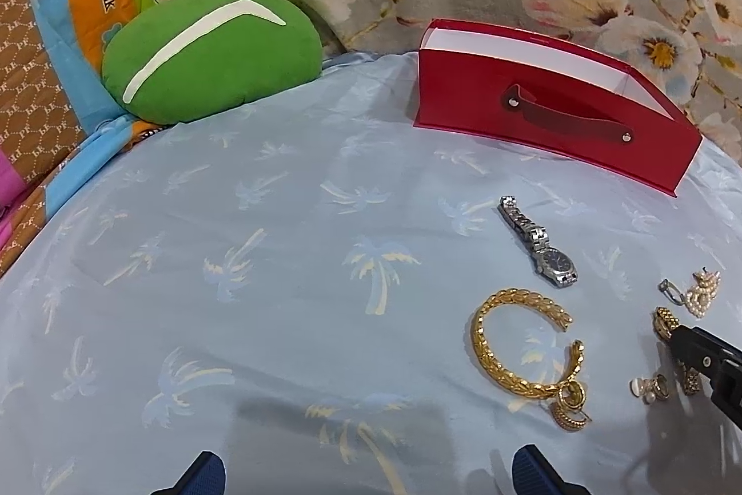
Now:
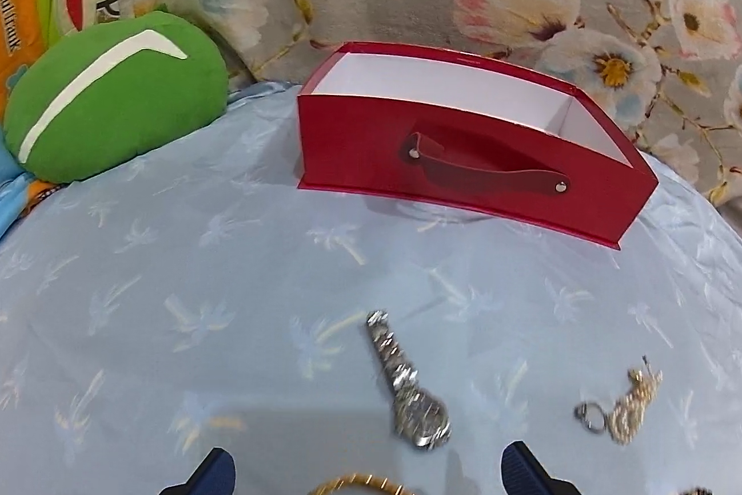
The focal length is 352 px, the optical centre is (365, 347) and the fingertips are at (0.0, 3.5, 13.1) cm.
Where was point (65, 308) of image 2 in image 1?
[204, 197]
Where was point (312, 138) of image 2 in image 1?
[428, 85]
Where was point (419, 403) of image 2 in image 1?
[552, 253]
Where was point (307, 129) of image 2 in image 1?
[424, 77]
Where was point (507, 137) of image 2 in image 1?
[584, 94]
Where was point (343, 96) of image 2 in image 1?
[455, 53]
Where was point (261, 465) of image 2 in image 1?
[434, 289]
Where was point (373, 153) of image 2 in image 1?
[479, 100]
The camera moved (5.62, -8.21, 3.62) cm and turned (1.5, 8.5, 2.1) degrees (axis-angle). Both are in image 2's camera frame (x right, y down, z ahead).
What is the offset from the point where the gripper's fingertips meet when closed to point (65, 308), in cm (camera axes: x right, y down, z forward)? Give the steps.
Match in image 1: (204, 197)
Lens distortion: too large to triangulate
Depth ≈ 19.3 cm
Right of the camera ≈ -22.7 cm
Down from the camera ≈ -2.9 cm
From the fingertips = (right, down, depth) - fingertips = (-22.7, -2.9, 19.3) - (0.0, 3.5, 13.1) = (-22.7, -6.4, 6.2) cm
Between the fingers? no
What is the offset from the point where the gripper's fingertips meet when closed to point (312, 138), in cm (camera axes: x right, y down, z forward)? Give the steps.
Match in image 1: (428, 85)
Lens distortion: too large to triangulate
Depth ≈ 24.8 cm
Right of the camera ≈ -4.3 cm
Down from the camera ≈ -17.0 cm
From the fingertips = (right, down, depth) - fingertips = (-4.3, -17.0, 24.8) - (0.0, 3.5, 13.1) = (-4.3, -20.5, 11.7) cm
Between the fingers? no
